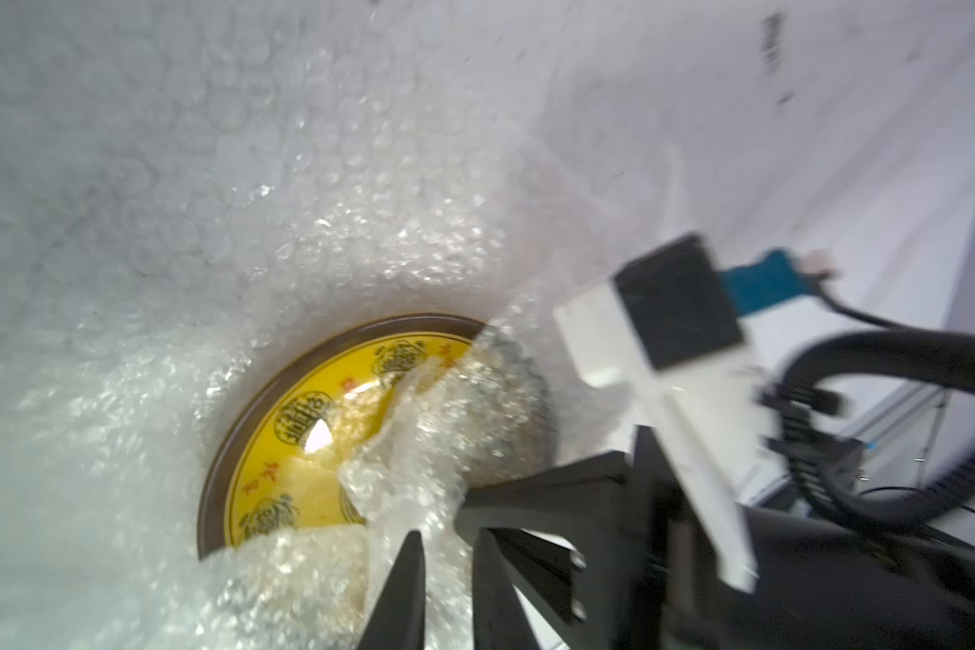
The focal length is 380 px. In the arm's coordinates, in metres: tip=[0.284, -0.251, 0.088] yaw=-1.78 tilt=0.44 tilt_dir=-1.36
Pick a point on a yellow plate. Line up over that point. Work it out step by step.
Yellow plate: at (313, 415)
Going straight down, the gripper lands at: (391, 421)
Offset right in the picture ~ -0.028 m
Offset up in the picture ~ 0.007 m
Picture right, in the arm's axes = (cos(yaw), sin(yaw)) = (cos(-1.78), sin(-1.78)) = (-0.208, -0.978)
Picture up, in the arm's axes = (-sin(yaw), cos(yaw)) = (0.978, -0.208)
Move = offset right * picture right + offset up * picture up = -0.028 * (-0.208, -0.978) + 0.007 * (0.978, -0.208) = (0.013, 0.026) m
Target = tip + move = (0.284, -0.251) + (0.013, 0.026) = (0.297, -0.225) m
Length of the move = sqrt(0.013**2 + 0.026**2) = 0.029 m
Already lined up (within 0.02 m)? 0.029 >= 0.02, so no
